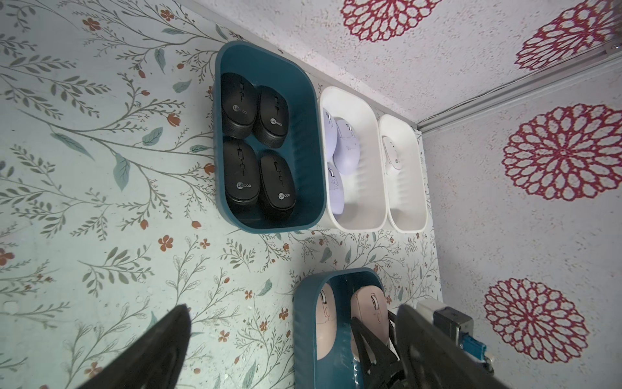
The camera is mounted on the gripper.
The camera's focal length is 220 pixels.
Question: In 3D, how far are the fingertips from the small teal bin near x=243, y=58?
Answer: It's 0.328m.

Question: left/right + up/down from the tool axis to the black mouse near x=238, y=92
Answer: Roughly 0.085m to the left and 0.067m up.

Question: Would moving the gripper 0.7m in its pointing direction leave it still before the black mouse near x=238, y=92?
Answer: no

